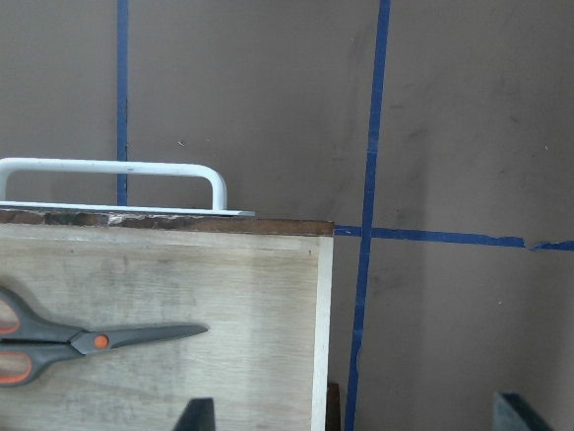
Along the gripper's forward direction, how far do the fingertips have left to the scissors at column 33, row 342? (in millimetres)

about 177 mm

which way to nudge the arm for the scissors at column 33, row 342, left or right

left

